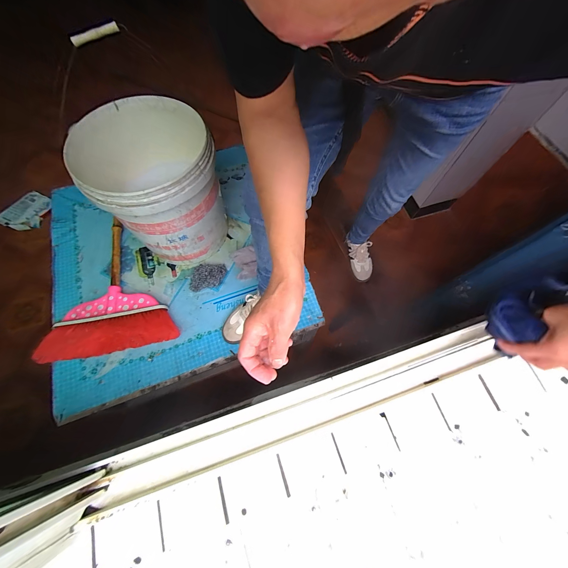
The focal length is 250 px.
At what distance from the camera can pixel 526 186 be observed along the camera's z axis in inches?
48.92

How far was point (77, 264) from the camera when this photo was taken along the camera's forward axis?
2.433 ft

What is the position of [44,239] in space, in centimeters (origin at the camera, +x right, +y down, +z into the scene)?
(-135.6, -24.9, 141.0)

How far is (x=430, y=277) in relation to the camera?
1.469 metres

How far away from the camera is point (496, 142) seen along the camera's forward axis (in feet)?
4.372

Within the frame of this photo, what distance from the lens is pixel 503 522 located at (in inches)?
27.57

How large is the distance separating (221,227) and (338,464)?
74.0 centimetres

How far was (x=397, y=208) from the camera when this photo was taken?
2.159ft

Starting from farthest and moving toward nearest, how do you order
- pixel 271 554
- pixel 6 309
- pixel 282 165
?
pixel 6 309
pixel 271 554
pixel 282 165

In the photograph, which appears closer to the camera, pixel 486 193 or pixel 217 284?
pixel 217 284

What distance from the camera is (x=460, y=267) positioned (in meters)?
1.399

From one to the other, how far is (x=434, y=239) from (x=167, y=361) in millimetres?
1596

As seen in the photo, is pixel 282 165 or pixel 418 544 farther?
pixel 418 544

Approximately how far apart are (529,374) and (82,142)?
51.73 inches

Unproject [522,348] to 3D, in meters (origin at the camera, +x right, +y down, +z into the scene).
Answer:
(0.334, 0.090, 0.348)

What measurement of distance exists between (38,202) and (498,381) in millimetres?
2222

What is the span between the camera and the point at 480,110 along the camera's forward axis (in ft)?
1.380

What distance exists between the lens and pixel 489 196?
4.540 feet

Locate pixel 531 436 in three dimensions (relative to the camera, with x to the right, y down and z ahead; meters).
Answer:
(0.730, 0.450, 0.734)

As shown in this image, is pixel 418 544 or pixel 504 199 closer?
pixel 418 544

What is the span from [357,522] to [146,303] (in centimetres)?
80.8

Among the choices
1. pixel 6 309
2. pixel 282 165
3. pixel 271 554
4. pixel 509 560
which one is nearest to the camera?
pixel 282 165

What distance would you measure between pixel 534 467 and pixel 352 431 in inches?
21.36
